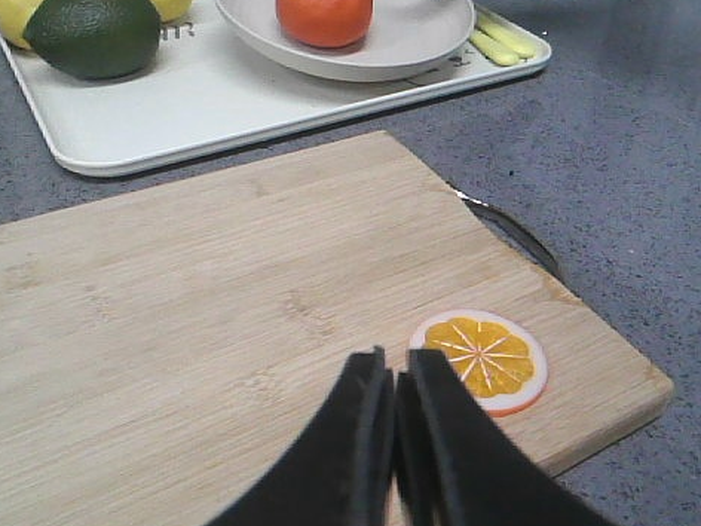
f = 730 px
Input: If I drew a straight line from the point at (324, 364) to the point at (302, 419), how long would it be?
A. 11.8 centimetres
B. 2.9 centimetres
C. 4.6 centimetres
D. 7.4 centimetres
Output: B
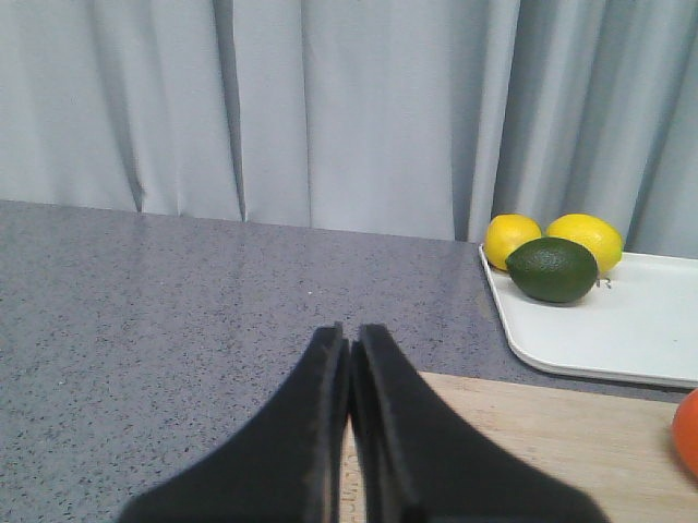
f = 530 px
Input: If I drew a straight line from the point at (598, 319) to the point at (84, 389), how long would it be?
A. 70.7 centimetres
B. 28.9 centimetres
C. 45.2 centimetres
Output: C
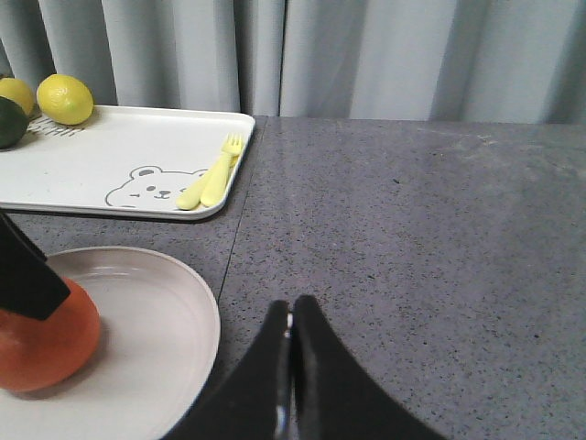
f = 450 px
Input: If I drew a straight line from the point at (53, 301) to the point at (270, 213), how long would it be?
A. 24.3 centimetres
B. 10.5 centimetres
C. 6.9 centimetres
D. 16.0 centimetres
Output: A
